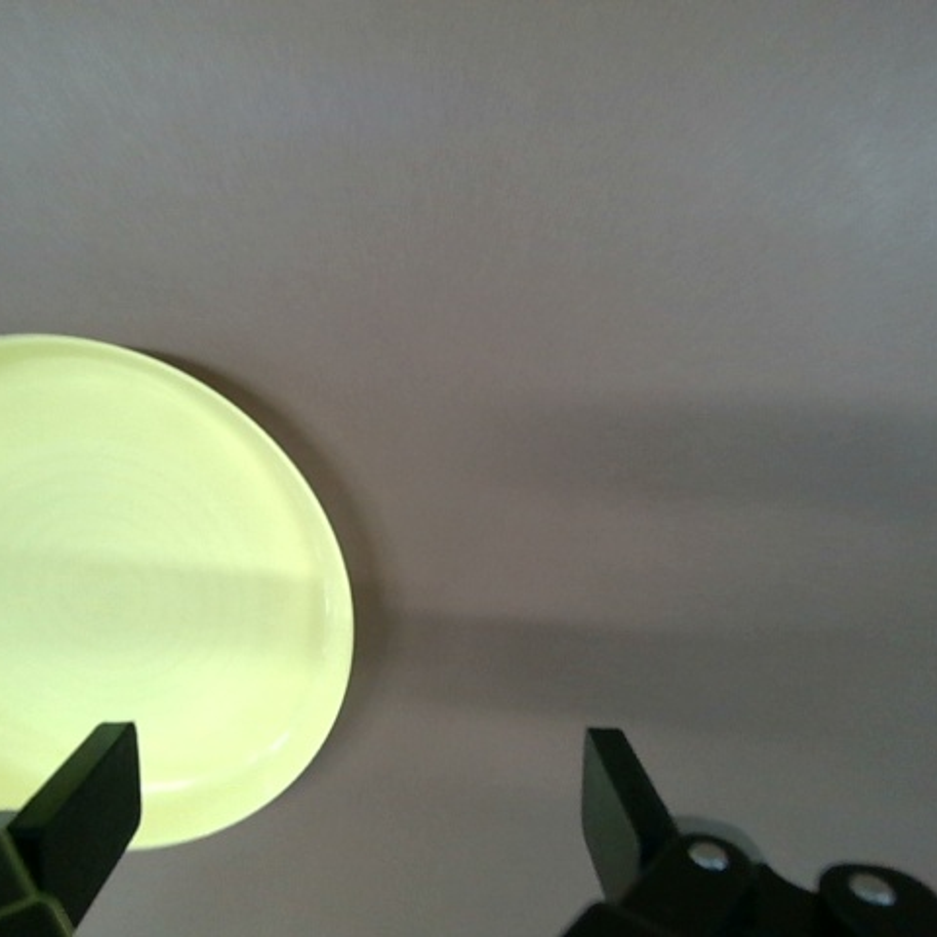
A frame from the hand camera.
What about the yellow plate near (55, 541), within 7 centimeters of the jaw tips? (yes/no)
No.
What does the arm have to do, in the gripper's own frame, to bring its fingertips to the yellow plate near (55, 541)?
11.3 centimeters to the left, 2.4 centimeters up, 9.9 centimeters forward.
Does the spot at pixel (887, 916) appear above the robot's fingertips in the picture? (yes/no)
No.
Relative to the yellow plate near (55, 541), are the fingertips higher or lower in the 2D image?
Lower.
